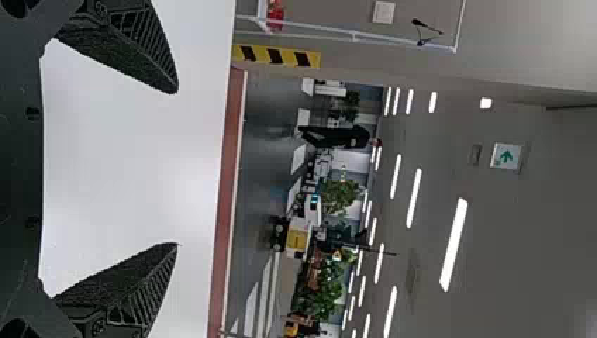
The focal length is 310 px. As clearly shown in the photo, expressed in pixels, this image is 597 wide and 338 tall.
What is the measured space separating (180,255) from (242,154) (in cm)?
303.2

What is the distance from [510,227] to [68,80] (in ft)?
11.265

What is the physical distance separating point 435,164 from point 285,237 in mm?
3044

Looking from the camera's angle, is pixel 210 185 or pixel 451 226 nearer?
pixel 210 185

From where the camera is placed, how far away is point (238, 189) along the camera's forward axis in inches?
138.77

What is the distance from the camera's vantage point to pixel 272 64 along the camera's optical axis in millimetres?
2126

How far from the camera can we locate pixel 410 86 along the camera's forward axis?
2523 millimetres

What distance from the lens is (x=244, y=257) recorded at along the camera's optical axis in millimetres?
4140

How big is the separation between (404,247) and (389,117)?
4833 millimetres

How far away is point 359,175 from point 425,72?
29.533ft

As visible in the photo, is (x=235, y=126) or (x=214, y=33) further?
(x=235, y=126)

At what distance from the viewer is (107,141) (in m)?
0.306

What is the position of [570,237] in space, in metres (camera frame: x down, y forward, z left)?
(0.488, 2.115, -1.906)

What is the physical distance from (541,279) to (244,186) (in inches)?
116.13

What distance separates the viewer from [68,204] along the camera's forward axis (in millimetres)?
273

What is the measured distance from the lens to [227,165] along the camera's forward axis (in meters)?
3.038

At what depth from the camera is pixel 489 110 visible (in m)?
3.620

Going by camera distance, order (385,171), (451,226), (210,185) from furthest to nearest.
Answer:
1. (385,171)
2. (451,226)
3. (210,185)

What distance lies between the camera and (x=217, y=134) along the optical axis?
56.1 cm

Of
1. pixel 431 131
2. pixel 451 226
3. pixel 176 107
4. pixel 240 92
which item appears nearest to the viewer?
pixel 176 107

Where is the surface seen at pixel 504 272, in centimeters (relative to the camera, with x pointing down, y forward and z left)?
(98.2, 282.8, -192.9)

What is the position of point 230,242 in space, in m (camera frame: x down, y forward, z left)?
(0.860, 3.486, 0.783)
